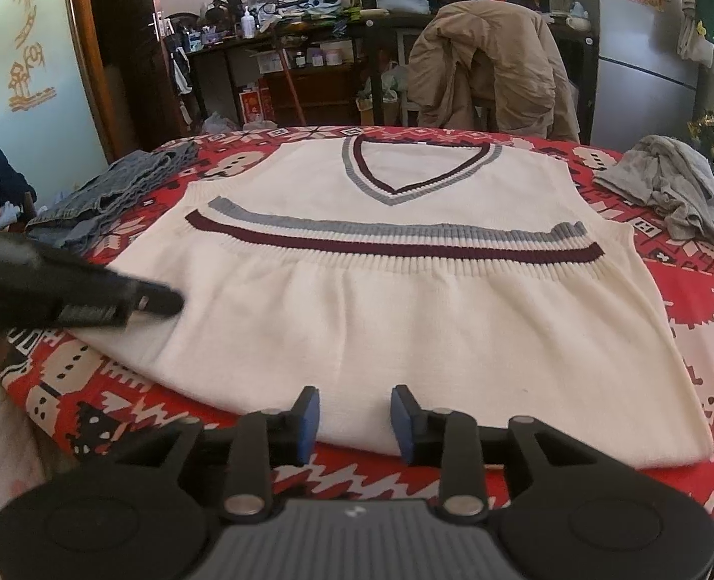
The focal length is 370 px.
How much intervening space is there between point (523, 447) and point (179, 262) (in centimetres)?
27.6

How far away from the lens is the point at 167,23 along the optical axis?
5.027ft

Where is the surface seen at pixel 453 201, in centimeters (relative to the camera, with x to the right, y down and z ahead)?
(8.6, -7.9, 32.0)

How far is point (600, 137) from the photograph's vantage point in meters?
1.254

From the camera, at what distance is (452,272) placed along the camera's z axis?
234 millimetres

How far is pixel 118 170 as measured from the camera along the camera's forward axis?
462 mm

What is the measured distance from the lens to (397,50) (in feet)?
5.444

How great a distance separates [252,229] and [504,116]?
0.984 m

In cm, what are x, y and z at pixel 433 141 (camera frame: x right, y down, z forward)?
(10.8, -20.9, 48.8)

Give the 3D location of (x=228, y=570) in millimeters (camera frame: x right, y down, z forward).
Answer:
(-18, 39, 38)

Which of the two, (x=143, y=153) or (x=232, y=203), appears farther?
(x=143, y=153)

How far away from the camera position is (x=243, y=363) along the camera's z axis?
0.194 metres

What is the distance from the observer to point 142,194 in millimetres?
424

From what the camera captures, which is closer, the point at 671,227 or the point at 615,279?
the point at 615,279

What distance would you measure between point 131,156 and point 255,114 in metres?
1.671

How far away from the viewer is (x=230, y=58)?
6.796 ft

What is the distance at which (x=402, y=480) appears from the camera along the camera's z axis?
0.476 feet

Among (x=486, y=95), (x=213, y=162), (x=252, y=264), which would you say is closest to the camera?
(x=252, y=264)

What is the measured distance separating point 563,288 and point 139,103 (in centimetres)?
256.9

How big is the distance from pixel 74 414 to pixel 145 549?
0.206 m

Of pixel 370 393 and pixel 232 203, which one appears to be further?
pixel 232 203

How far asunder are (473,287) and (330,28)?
1.819 meters

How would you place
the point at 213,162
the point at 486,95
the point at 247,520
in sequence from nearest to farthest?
1. the point at 247,520
2. the point at 213,162
3. the point at 486,95
